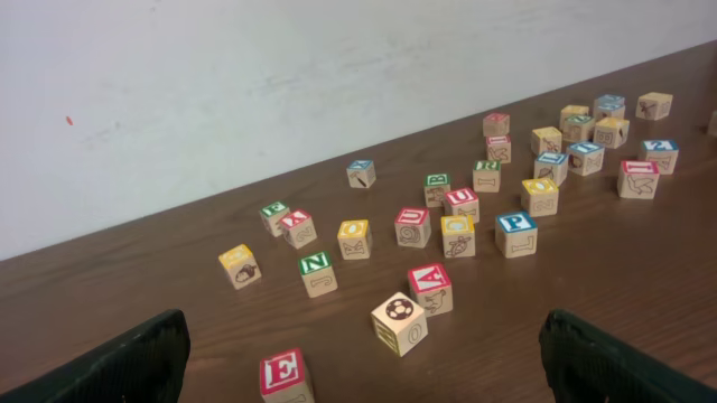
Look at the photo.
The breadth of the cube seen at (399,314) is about 39 mm.
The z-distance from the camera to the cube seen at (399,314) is 277 mm.
